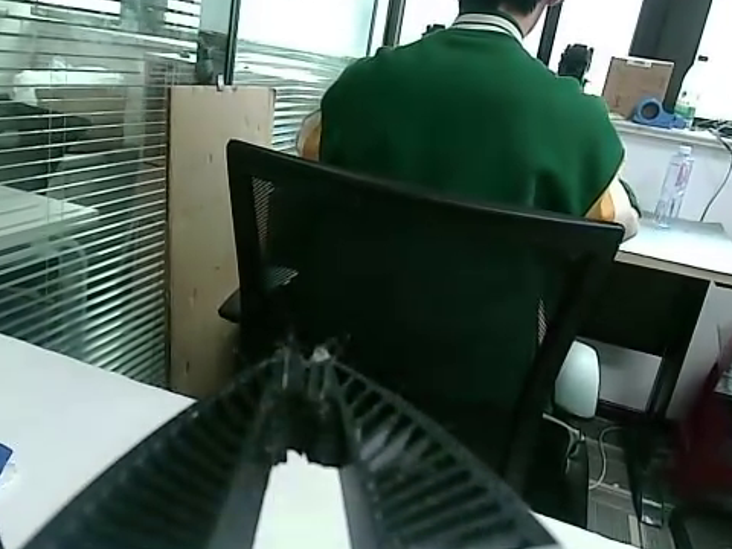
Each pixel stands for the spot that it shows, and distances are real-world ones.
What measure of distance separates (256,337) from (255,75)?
0.68 meters

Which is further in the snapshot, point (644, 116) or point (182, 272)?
point (644, 116)

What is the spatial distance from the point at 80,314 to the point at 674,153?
169.4cm

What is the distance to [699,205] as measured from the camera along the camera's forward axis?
208.6 cm

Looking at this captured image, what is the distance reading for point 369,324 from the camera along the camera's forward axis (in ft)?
3.06

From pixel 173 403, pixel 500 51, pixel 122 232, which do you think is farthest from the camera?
pixel 122 232

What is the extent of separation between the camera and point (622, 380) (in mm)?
2221

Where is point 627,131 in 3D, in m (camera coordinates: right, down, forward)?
(0.773, -0.422, 2.053)

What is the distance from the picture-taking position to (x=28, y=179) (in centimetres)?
100.5

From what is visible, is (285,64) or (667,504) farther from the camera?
(667,504)

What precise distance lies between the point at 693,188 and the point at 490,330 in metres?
1.48

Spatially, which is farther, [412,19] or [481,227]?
[412,19]

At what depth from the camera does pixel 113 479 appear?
95mm

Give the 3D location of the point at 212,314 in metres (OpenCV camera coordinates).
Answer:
(-0.318, 0.084, 1.418)

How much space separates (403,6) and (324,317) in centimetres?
146.9

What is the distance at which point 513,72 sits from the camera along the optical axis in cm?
90.6

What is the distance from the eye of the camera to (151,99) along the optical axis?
118.8 cm

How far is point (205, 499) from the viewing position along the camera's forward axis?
92 mm

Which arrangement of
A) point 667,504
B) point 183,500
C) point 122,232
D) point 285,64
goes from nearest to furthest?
point 183,500
point 122,232
point 285,64
point 667,504

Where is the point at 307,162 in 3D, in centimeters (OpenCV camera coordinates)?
(-7.3, -13.9, 84.5)

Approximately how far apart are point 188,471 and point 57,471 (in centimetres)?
53.4

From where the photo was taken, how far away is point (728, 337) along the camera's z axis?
6.563 feet

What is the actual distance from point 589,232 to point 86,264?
80.3cm
